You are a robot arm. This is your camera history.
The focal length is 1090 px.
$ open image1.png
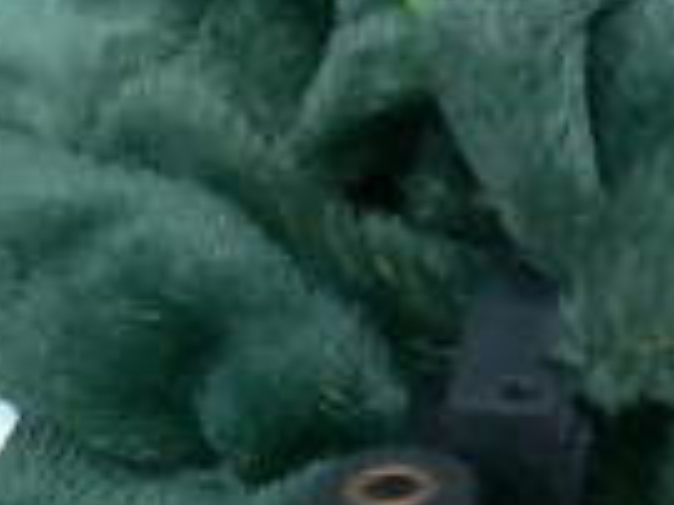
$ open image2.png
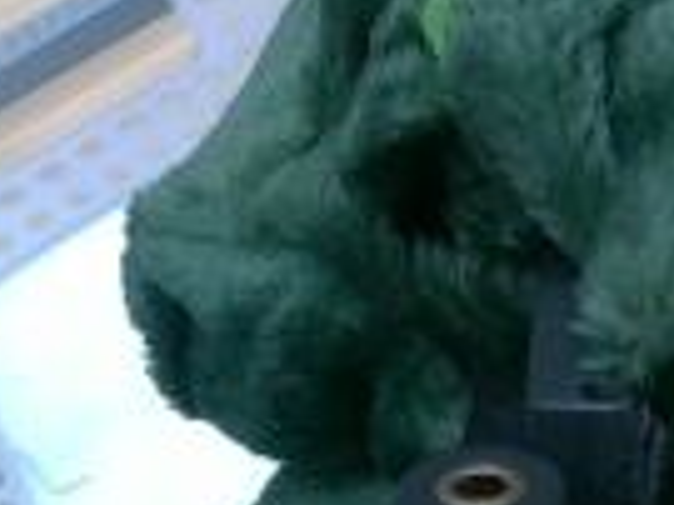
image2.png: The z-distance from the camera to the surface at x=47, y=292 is 37.9 centimeters.
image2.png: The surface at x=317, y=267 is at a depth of 13.6 centimeters.
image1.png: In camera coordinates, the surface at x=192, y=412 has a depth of 13.7 centimeters.
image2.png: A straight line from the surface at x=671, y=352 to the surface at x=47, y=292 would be 32.1 centimeters long.
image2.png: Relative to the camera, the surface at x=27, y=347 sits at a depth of 37.2 centimeters.
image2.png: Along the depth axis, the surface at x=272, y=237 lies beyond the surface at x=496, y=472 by 7.1 centimeters.
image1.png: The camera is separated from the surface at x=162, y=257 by 13.5 centimeters.
